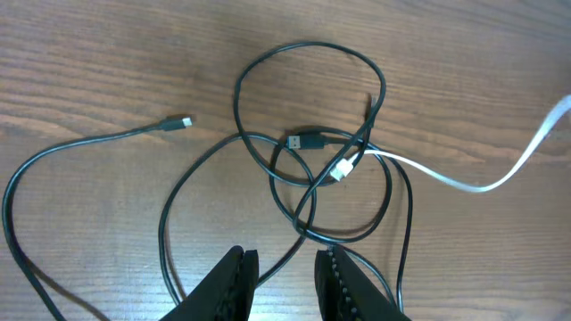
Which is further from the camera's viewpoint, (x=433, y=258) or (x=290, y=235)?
(x=433, y=258)

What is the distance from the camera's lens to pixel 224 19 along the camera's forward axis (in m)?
0.310

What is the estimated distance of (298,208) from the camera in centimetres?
29.5

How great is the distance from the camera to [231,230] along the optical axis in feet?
0.916

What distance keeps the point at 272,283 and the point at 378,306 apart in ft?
0.786

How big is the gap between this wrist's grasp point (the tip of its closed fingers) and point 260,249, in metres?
0.197

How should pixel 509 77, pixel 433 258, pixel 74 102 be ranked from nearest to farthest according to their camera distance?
pixel 74 102 → pixel 433 258 → pixel 509 77

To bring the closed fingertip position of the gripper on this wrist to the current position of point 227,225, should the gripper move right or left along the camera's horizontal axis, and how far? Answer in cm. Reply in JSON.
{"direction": "left", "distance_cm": 5.7}

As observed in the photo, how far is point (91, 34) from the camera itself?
27.6cm

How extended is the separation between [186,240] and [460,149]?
1.094ft

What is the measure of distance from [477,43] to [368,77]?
183mm

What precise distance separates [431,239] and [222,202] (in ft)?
0.778

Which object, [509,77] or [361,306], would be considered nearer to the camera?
[361,306]

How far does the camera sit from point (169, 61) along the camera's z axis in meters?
0.290

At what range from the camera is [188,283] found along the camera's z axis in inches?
10.36

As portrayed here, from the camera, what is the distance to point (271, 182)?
0.294 m

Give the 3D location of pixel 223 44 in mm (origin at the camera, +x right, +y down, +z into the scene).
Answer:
(-68, -124, 306)

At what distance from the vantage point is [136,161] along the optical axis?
268 mm

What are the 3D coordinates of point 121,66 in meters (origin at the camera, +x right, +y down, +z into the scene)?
(-0.161, -0.092, 0.278)

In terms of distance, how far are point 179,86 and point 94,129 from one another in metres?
0.087

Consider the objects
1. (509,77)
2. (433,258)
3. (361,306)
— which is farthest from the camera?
(509,77)

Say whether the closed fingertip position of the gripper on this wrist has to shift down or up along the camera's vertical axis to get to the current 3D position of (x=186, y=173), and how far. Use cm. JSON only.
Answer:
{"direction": "up", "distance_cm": 2.2}

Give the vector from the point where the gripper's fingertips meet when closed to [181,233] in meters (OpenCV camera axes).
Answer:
(-0.098, 0.033, 0.173)

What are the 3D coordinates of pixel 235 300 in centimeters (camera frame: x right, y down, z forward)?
(-1.5, 4.1, 8.4)

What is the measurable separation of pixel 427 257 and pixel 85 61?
0.407 meters

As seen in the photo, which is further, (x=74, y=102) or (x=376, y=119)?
(x=376, y=119)

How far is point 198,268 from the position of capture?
267 mm
